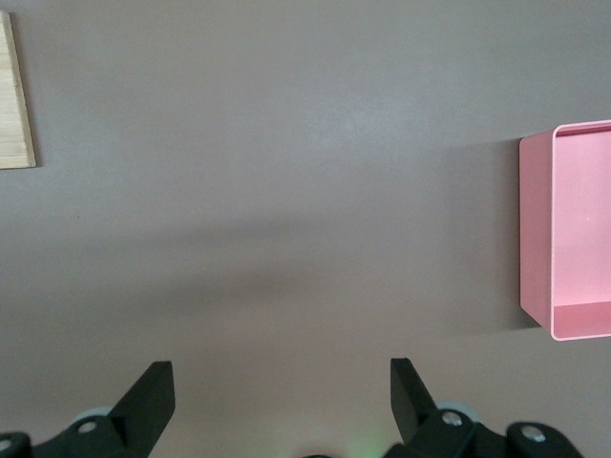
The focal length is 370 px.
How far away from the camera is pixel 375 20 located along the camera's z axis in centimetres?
57.8

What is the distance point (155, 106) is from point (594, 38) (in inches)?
27.97

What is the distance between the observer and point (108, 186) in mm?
621

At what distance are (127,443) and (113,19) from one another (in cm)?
66.3

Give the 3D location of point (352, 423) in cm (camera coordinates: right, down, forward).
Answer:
(8.5, 36.4, 69.3)

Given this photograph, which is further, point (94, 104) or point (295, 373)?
point (295, 373)

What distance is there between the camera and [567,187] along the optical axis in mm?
614

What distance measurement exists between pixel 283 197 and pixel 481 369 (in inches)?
18.89

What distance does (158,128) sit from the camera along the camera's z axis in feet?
1.988

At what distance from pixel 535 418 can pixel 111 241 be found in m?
0.841

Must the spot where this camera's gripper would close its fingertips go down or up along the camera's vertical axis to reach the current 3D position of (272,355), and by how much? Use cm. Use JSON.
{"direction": "down", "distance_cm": 16.8}

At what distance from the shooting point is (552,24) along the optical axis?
57.8cm

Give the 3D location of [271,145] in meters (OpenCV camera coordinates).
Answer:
(-0.060, -0.141, 0.611)

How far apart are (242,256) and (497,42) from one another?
54.2 centimetres

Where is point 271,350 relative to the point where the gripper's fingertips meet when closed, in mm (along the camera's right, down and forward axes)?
(-55, 158, 506)

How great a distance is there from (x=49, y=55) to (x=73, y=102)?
3.08 inches

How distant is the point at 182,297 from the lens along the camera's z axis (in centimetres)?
65.3

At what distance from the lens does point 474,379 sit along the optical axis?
678 mm

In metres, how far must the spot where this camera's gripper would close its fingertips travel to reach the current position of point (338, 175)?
0.484

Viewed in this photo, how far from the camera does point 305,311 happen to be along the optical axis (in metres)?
0.657

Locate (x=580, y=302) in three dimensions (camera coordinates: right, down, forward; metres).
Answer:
(0.484, 0.128, 0.648)

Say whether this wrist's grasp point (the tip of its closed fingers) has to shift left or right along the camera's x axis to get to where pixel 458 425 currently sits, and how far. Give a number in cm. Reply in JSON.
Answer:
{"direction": "right", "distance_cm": 5.2}

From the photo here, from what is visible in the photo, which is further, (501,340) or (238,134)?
(501,340)

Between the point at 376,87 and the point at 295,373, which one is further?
the point at 295,373

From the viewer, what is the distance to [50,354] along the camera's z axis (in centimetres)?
67.1
